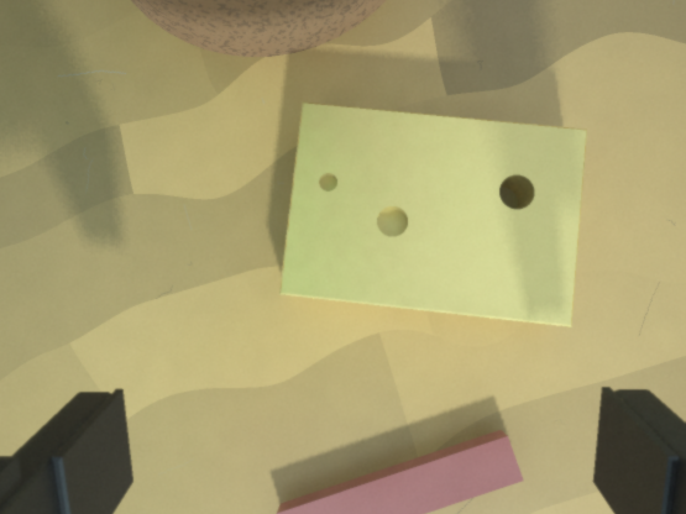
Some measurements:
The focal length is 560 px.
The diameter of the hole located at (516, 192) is 1.0 cm.
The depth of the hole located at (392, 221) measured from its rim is 0.6 cm.
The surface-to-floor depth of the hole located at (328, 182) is 0.4 cm.
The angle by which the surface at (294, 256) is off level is 0 deg.
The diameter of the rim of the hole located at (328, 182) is 0.5 cm.
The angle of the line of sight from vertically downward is 5 deg.
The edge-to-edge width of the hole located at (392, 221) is 0.9 cm.
